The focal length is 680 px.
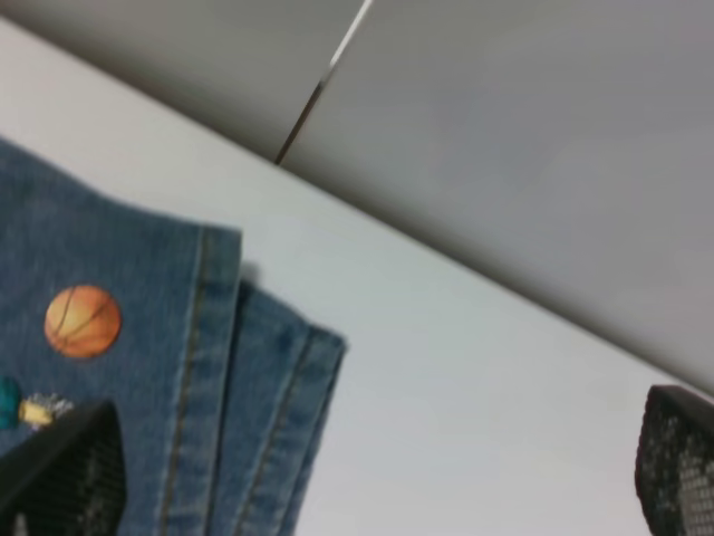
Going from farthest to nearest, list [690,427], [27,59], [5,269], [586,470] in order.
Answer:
[586,470]
[27,59]
[5,269]
[690,427]

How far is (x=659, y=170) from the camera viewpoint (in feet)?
0.877

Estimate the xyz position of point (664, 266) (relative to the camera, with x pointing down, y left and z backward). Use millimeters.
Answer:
(-1, -142, -320)

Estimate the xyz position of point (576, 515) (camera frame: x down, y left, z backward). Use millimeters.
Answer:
(121, -106, -337)

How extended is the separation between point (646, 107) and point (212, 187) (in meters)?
0.184

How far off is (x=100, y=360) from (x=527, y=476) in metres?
0.204

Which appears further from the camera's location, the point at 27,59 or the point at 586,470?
the point at 586,470

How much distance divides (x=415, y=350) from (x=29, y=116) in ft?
0.655

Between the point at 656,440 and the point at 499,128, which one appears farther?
the point at 499,128

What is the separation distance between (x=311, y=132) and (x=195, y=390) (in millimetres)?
129

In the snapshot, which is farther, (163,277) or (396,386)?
(396,386)

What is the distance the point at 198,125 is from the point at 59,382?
0.134 meters

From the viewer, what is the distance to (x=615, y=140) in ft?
0.856

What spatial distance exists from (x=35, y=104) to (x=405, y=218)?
179 mm

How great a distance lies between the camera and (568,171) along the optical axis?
0.285 m

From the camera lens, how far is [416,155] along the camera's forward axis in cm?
30.9

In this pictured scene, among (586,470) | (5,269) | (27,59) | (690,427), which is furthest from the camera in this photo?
(586,470)

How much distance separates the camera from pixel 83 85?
0.303m

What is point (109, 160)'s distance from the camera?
297 millimetres

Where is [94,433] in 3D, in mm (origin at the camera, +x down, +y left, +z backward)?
(24, 38, -99)

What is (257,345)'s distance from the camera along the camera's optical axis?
0.295m

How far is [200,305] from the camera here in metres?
0.284

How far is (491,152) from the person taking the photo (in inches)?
11.44
